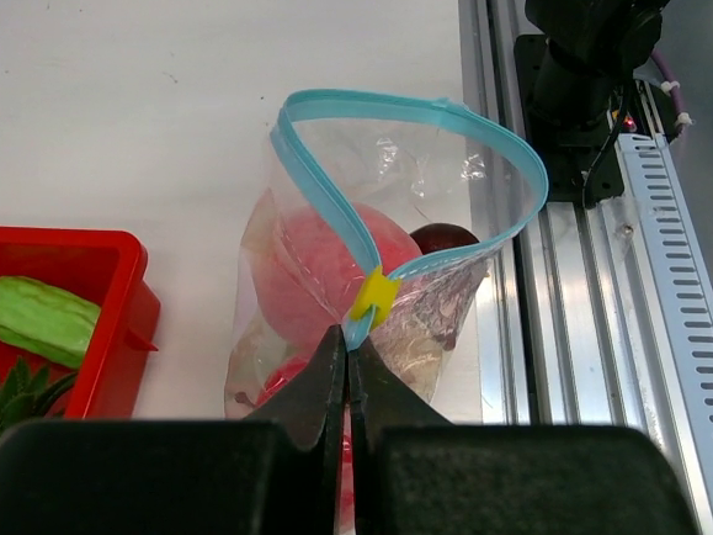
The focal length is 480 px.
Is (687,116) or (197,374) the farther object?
(687,116)

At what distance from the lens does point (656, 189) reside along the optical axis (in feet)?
1.308

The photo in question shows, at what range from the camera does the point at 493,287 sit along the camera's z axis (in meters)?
0.370

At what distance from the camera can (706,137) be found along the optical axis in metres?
0.421

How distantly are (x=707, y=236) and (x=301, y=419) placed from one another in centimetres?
41.5

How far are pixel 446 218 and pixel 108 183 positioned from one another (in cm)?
30.8

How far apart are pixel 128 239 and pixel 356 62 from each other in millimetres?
307

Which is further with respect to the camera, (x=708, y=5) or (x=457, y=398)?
(x=708, y=5)

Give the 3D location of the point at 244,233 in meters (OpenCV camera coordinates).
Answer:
(-0.094, -0.028, 0.404)

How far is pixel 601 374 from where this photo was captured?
32.9cm

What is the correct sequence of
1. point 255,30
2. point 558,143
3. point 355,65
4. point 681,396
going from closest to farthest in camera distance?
1. point 681,396
2. point 558,143
3. point 355,65
4. point 255,30

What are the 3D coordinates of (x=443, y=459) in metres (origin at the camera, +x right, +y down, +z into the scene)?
(0.006, 0.013, 0.031)

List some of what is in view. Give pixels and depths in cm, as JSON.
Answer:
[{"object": "light blue zipper", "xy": [326, 199], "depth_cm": 15.2}, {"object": "yellow slider", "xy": [376, 296], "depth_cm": 12.4}, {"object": "pink fruit", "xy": [319, 260], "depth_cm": 18.9}]

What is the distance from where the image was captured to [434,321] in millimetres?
185

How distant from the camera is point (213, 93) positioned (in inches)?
19.34

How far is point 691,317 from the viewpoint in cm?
34.4

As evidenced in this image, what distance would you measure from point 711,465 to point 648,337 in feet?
0.288

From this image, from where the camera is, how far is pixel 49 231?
1.058ft
